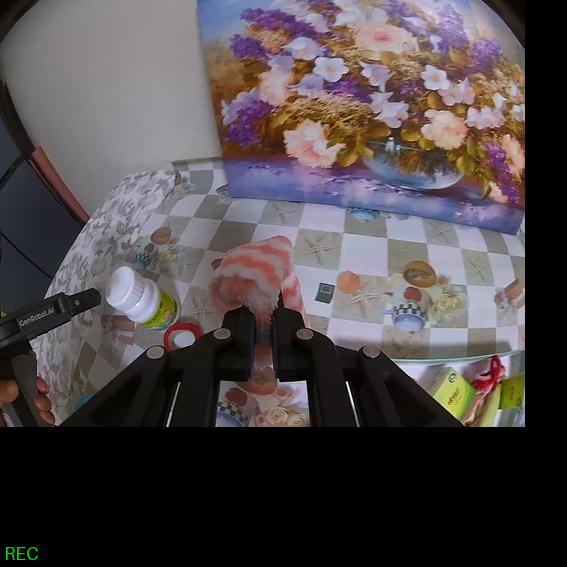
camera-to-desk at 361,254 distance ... 10.5 inches
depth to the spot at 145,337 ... 9.6 inches
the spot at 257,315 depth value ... 3.7 inches
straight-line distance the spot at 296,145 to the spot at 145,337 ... 14.4 inches
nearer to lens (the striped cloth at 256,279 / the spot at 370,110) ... the striped cloth at 256,279
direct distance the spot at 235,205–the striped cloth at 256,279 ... 11.7 inches
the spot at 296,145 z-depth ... 12.1 inches
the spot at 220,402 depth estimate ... 6.8 inches
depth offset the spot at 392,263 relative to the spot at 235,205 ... -5.7 inches
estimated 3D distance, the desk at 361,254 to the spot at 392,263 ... 1.8 inches
